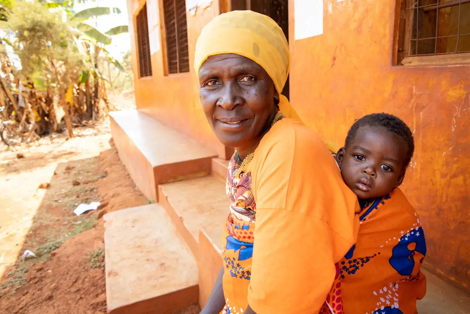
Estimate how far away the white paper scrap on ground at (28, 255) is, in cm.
378.9
